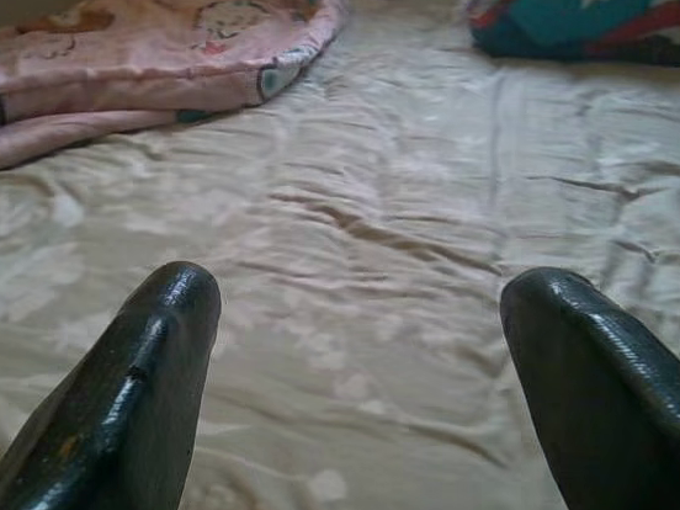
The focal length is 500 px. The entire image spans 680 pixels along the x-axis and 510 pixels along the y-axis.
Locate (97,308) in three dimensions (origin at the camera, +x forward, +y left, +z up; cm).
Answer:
(38.9, 19.6, -4.4)

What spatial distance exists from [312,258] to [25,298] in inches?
9.59

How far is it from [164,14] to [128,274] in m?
0.840

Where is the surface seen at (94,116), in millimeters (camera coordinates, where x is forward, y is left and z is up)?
(624, 318, 179)

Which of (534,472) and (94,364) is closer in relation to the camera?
(94,364)

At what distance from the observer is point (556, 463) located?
8.3 cm

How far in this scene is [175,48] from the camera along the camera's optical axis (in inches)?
34.51

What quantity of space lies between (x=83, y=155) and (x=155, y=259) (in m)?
0.241

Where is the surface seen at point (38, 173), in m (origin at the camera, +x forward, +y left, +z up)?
(0.552, 0.347, 0.094)

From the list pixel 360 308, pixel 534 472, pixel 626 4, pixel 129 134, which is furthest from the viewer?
pixel 626 4

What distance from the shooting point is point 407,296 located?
42.5 centimetres

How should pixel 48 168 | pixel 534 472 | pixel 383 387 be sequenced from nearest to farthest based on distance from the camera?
pixel 534 472 < pixel 383 387 < pixel 48 168

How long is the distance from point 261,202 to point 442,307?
23.3cm

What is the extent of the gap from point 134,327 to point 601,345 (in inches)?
2.68

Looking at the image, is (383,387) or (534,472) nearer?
(534,472)

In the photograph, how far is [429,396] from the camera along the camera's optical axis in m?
0.342

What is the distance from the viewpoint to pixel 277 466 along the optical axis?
29.4 cm

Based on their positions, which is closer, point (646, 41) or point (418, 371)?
point (418, 371)

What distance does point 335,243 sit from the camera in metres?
0.483

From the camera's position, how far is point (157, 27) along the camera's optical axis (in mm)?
966

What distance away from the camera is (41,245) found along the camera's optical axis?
0.450 meters

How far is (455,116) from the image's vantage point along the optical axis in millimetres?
753

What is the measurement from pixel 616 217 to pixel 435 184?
20.0cm
